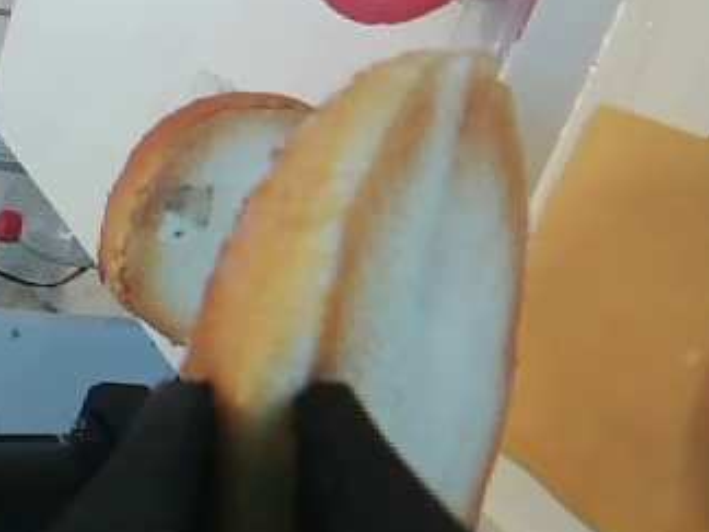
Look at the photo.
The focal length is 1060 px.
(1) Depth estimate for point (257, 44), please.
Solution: The camera is separated from point (257, 44) by 47.0 centimeters.
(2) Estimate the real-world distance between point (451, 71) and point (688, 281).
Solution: Measured point to point, point (451, 71) and point (688, 281) are 11.3 centimeters apart.
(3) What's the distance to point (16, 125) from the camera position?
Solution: Point (16, 125) appears at a camera distance of 67.1 centimeters.
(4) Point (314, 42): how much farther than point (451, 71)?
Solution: The front-to-back separation from point (451, 71) back to point (314, 42) is 29.7 centimeters.
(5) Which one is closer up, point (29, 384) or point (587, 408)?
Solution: The nearer to the camera, of point (29, 384) and point (587, 408), is point (587, 408).
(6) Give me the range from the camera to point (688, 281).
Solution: Seen from the camera, point (688, 281) lies at a depth of 23.4 centimeters.
